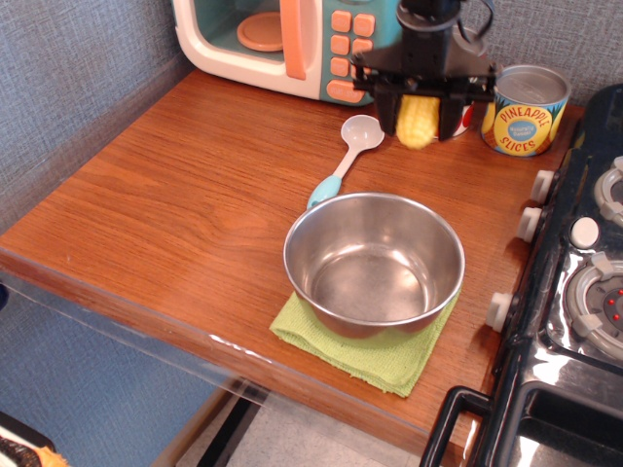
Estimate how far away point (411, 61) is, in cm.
39.5
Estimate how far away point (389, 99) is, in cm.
42.6
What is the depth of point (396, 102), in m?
0.452
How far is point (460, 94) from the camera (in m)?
0.409
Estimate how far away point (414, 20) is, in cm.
36.5
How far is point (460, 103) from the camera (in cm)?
41.1
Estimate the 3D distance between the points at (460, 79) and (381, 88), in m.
0.056
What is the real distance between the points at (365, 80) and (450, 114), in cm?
6.6
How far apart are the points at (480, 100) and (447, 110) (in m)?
0.024
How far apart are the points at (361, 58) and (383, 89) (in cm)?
2.6
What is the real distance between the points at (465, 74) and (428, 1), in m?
0.066
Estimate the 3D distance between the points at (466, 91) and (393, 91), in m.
0.051
